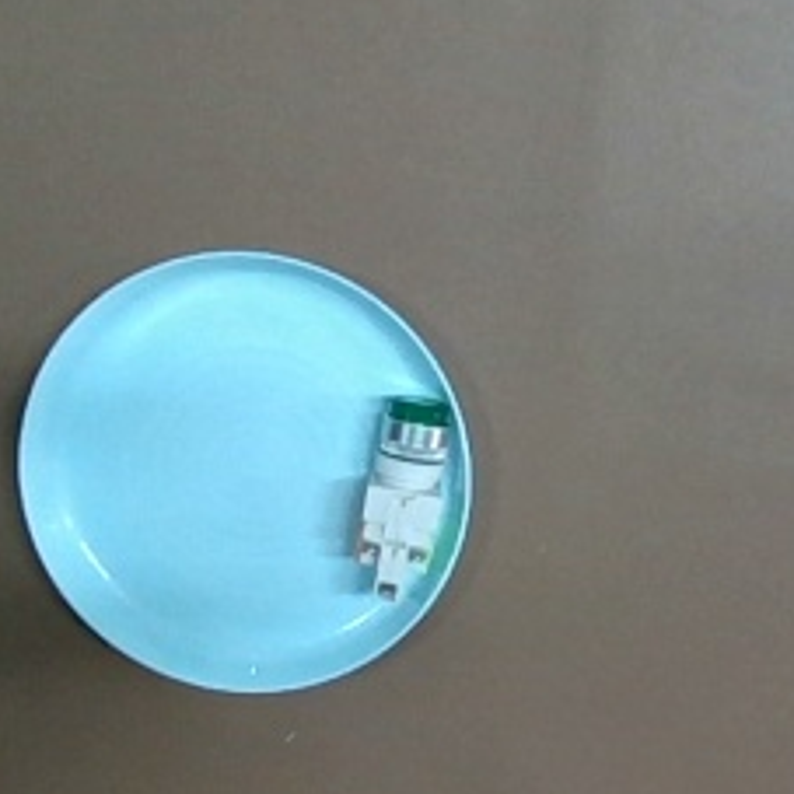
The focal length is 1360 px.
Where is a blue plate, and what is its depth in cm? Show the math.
Position in the image: (201, 414)
Opposite edges: (19, 472), (466, 472)
Span in the image = 466 - 19 = 447 px
Physical span ≈ 18.5 cm
Distance = focal length * physical span / span in the image = 1360 * 18.5 / 447 = 56.3 cm
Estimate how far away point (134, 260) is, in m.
0.552
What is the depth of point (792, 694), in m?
0.596
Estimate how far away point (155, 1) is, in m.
0.530
